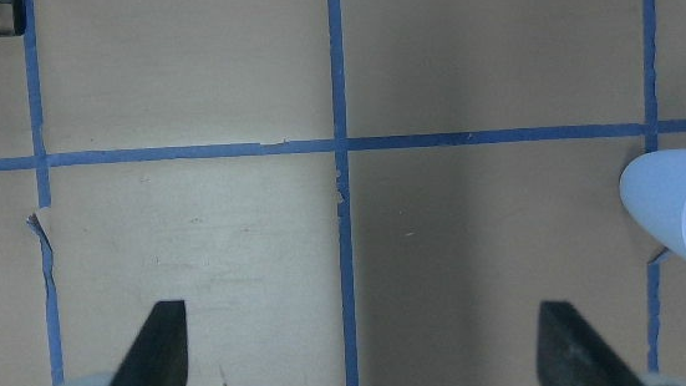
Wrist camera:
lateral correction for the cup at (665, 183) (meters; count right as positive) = +0.218
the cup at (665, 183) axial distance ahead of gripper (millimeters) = 221
